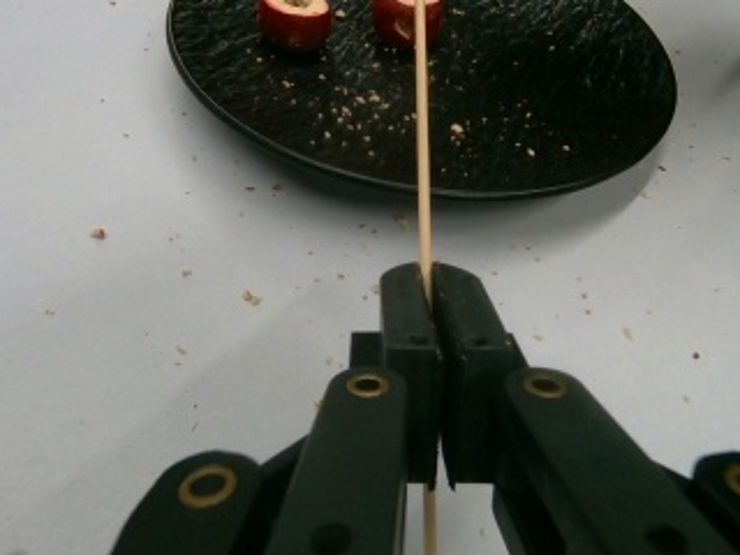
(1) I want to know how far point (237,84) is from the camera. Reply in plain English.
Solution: 18.0 cm.
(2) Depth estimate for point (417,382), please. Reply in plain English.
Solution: Close to 7.8 cm.
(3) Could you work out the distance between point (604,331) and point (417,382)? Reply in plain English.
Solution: Roughly 10.1 cm in a straight line.
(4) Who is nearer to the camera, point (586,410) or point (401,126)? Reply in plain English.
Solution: Point (586,410), it seems.
